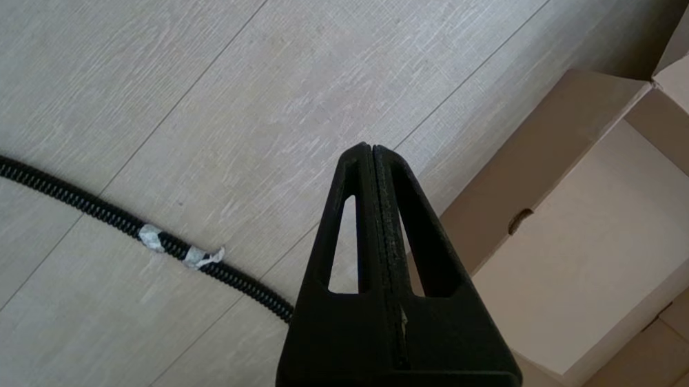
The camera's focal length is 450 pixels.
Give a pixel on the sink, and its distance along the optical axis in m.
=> This image doesn't seem to have a sink in it.
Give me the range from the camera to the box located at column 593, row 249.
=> 0.544 metres
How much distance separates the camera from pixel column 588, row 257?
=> 0.548 metres
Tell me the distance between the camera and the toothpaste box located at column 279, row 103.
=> There isn't a toothpaste box in this view.
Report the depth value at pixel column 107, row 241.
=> 0.535 metres
